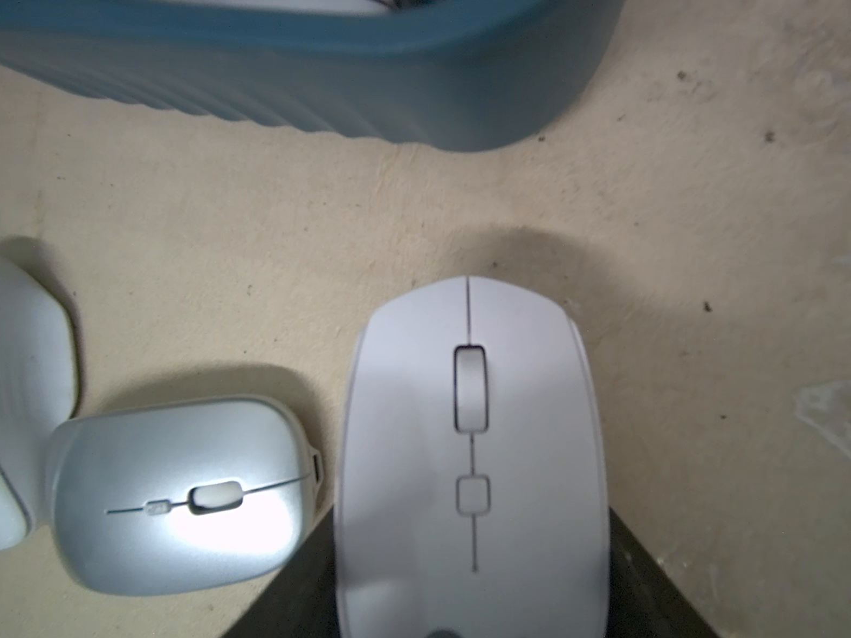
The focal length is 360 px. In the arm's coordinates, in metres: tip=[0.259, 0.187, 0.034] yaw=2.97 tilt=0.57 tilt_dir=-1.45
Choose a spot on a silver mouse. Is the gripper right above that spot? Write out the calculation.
Silver mouse: pixel (180, 493)
Where the gripper would land: (476, 527)
Gap right in the image ~ -0.096 m
Gap up in the image ~ 0.000 m
Image right, in the arm's axes = (cos(yaw), sin(yaw)) = (cos(2.97), sin(2.97)) = (-0.985, 0.171)
Image up, in the arm's axes = (-sin(yaw), cos(yaw)) = (-0.171, -0.985)
Move = gap right * image right + gap up * image up = -0.096 * (-0.985, 0.171) + 0.000 * (-0.171, -0.985) = (0.095, -0.016) m
Goal = tip + move = (0.259, 0.187) + (0.095, -0.016) = (0.354, 0.171) m
Distance to move = sqrt(0.095**2 + (-0.016)**2) = 0.096 m
Lined up (within 0.02 m)? 0.096 >= 0.02, so no
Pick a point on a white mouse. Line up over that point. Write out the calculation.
White mouse: pixel (472, 426)
Where the gripper would land: (476, 527)
Gap right in the image ~ 0.004 m
Gap up in the image ~ 0.029 m
Image right, in the arm's axes = (cos(yaw), sin(yaw)) = (cos(2.97), sin(2.97)) = (-0.985, 0.171)
Image up, in the arm's axes = (-sin(yaw), cos(yaw)) = (-0.171, -0.985)
Move = gap right * image right + gap up * image up = 0.004 * (-0.985, 0.171) + 0.029 * (-0.171, -0.985) = (-0.009, -0.028) m
Goal = tip + move = (0.259, 0.187) + (-0.009, -0.028) = (0.250, 0.159) m
Distance to move = sqrt((-0.009)**2 + (-0.028)**2) = 0.029 m
Lined up to begin with (within 0.02 m)? 0.029 >= 0.02, so no
